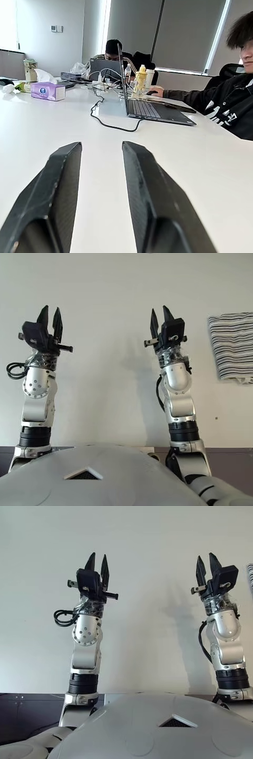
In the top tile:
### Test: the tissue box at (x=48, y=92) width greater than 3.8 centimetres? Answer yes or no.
Yes

